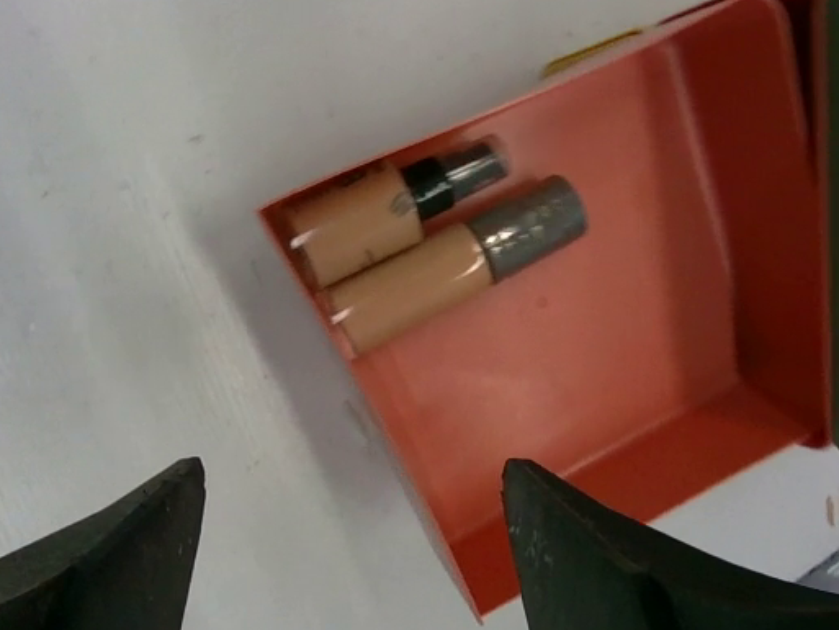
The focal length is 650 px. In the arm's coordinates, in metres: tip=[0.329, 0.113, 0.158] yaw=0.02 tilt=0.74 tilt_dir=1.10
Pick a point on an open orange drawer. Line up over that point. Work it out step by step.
Open orange drawer: at (614, 352)
Where the gripper would land: (208, 355)
Offset right in the picture ~ 0.179 m
Offset up in the picture ~ -0.001 m
Picture right, in the arm's axes = (cos(yaw), sin(yaw)) = (cos(0.02), sin(0.02)) = (1.000, 0.020)
Picture up, in the arm's axes = (-sin(yaw), cos(yaw)) = (-0.020, 1.000)
Move = offset right * picture right + offset up * picture up = 0.179 * (1.000, 0.020) + (-0.001) * (-0.020, 1.000) = (0.179, 0.003) m
Target = tip + move = (0.329, 0.113) + (0.179, 0.003) = (0.508, 0.116) m
Distance to move = sqrt(0.179**2 + 0.003**2) = 0.179 m
Lined up before the move (within 0.02 m)? 0.179 >= 0.02, so no
